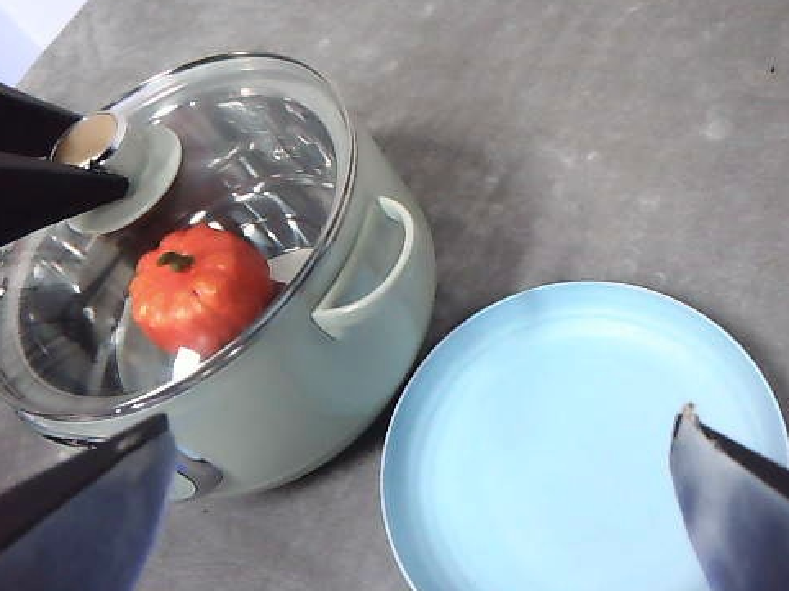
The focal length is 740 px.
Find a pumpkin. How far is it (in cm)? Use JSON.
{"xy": [197, 287], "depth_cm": 40.3}
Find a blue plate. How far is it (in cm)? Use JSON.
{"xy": [581, 473], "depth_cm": 37.5}
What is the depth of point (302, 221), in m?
0.491
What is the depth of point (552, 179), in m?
0.487
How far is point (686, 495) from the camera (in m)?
0.125
